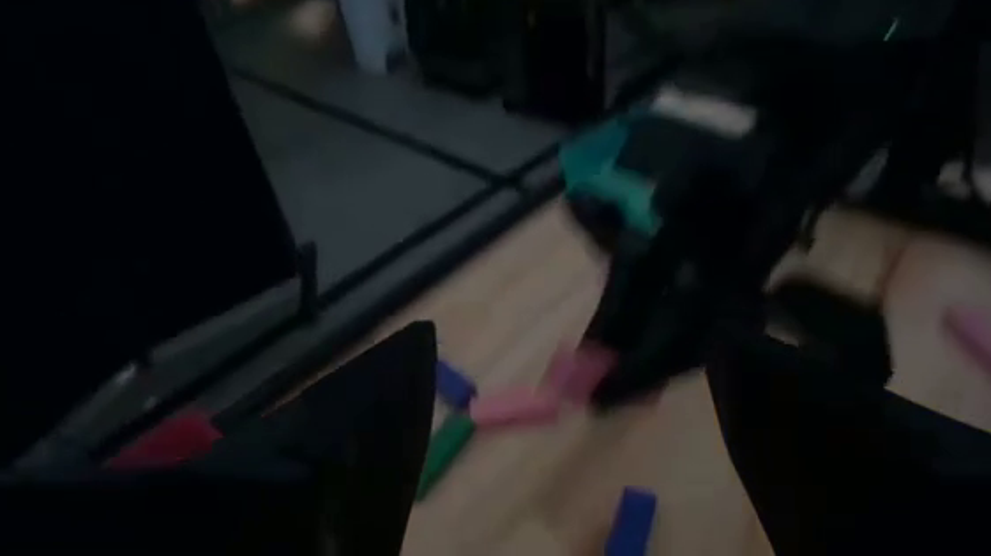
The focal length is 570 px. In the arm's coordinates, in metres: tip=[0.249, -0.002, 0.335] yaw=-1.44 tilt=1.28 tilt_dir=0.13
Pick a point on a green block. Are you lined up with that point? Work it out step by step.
Green block: at (451, 438)
Spot straight below the gripper: below the picture
Offset right in the picture ~ -0.072 m
Offset up in the picture ~ 0.213 m
Picture right, in the arm's axes = (cos(yaw), sin(yaw)) = (cos(-1.44), sin(-1.44)) = (0.130, -0.991)
Picture up, in the arm's axes = (-sin(yaw), cos(yaw)) = (0.991, 0.130)
Move = offset right * picture right + offset up * picture up = -0.072 * (0.130, -0.991) + 0.213 * (0.991, 0.130) = (0.202, 0.099) m
Goal = tip + move = (0.249, -0.002) + (0.202, 0.099) = (0.451, 0.097) m
Length of the move = sqrt(0.202**2 + 0.099**2) = 0.225 m
Lined up (within 0.02 m)? 0.225 >= 0.02, so no
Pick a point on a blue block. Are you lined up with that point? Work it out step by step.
Blue block: at (631, 528)
Spot straight below the gripper: below the picture
Offset right in the picture ~ 0.067 m
Offset up in the picture ~ 0.130 m
Picture right, in the arm's axes = (cos(yaw), sin(yaw)) = (cos(-1.44), sin(-1.44)) = (0.130, -0.991)
Picture up, in the arm's axes = (-sin(yaw), cos(yaw)) = (0.991, 0.130)
Move = offset right * picture right + offset up * picture up = 0.067 * (0.130, -0.991) + 0.130 * (0.991, 0.130) = (0.138, -0.049) m
Goal = tip + move = (0.249, -0.002) + (0.138, -0.049) = (0.387, -0.051) m
Length of the move = sqrt(0.138**2 + (-0.049)**2) = 0.146 m
Lined up (within 0.02 m)? 0.146 >= 0.02, so no
